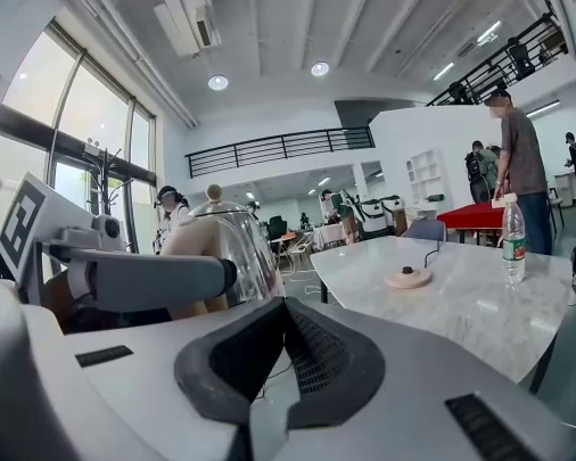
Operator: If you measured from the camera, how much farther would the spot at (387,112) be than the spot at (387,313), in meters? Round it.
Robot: 3.3m.
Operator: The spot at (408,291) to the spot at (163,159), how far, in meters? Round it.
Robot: 4.7m.
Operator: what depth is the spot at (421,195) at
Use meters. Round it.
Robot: 3.4m.
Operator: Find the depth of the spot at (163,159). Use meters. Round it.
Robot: 3.3m.
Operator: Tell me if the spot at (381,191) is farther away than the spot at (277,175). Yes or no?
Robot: Yes.
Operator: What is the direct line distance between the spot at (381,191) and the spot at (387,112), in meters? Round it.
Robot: 2.7m.
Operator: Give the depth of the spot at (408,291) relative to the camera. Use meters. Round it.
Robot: 0.4m.
